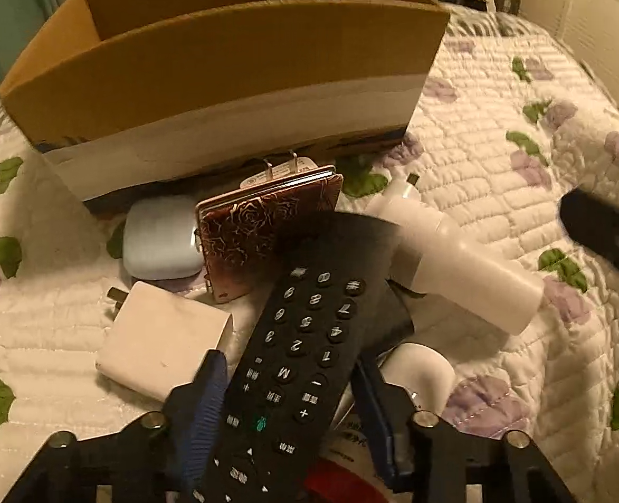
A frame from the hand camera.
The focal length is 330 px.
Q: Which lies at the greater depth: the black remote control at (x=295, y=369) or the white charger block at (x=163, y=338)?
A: The white charger block.
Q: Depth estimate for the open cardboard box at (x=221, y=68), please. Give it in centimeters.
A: 11.6 centimeters.
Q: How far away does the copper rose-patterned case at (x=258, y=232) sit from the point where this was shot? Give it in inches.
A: 5.3 inches.
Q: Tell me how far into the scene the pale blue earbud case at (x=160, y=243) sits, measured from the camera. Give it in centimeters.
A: 15.6 centimeters.
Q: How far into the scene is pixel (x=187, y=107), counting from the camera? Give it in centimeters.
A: 12.5 centimeters.
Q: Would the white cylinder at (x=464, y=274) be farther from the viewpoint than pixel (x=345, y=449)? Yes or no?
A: Yes.
